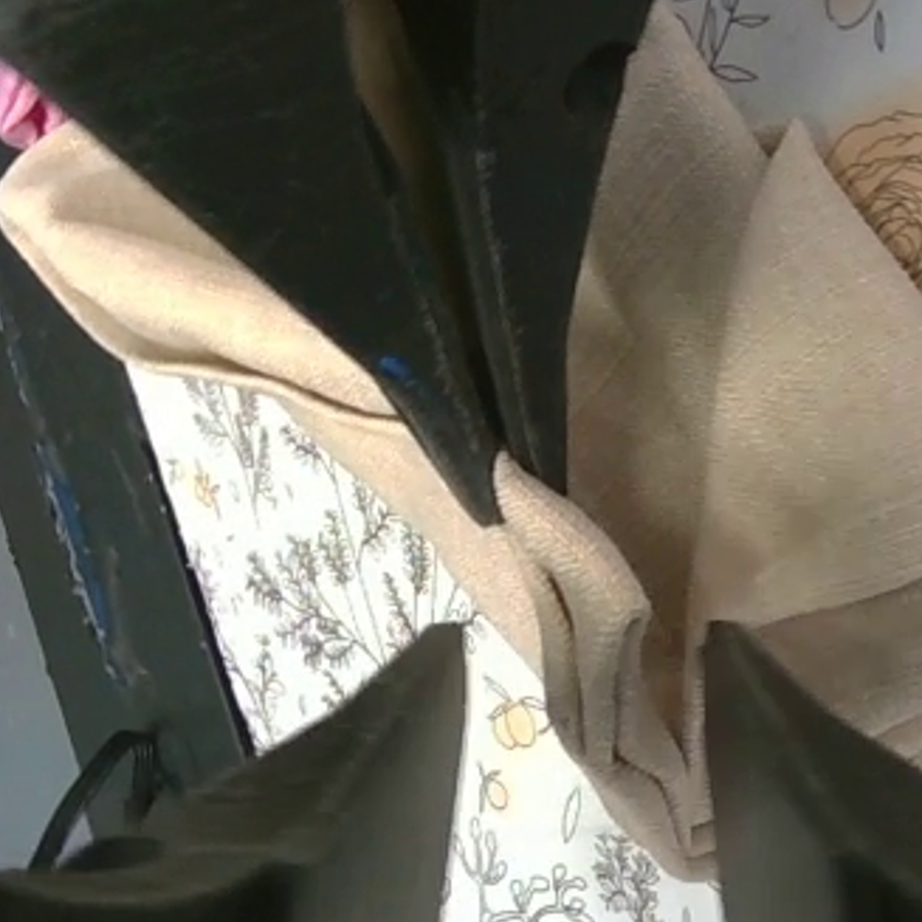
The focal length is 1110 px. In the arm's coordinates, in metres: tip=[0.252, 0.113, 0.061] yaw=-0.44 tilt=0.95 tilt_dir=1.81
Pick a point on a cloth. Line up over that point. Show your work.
Cloth: at (796, 466)
Where the gripper would land: (582, 650)
Gap right in the picture ≈ 0.009 m
Gap up in the picture ≈ 0.022 m
Picture right, in the arm's axes = (cos(yaw), sin(yaw)) = (cos(-0.44), sin(-0.44)) = (0.905, -0.426)
Picture up, in the arm's axes = (-sin(yaw), cos(yaw)) = (0.426, 0.905)
Move = gap right · picture right + gap up · picture up = 0.009 · (0.905, -0.426) + 0.022 · (0.426, 0.905) = (0.018, 0.016) m
New position = tip + move = (0.252, 0.113) + (0.018, 0.016) = (0.270, 0.129) m
Distance to move = √(0.018² + 0.016²) = 0.024 m
Lined up already (within 0.02 m)? 0.024 ≥ 0.02, so no
